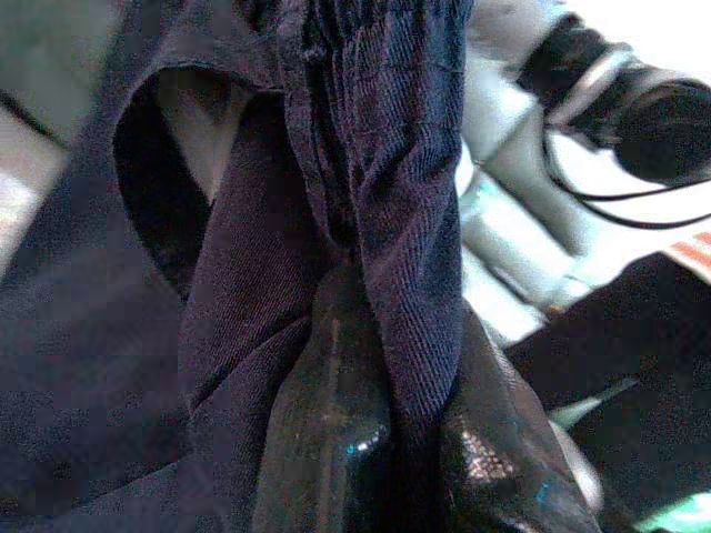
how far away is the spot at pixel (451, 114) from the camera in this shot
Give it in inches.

2.7 in.

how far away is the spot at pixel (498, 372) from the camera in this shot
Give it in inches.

2.4 in.

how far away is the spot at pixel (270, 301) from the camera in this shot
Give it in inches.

3.6 in.

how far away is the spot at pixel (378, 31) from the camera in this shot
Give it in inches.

2.8 in.

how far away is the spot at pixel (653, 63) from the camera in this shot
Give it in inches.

10.8 in.

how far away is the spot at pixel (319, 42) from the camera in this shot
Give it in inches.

3.1 in.

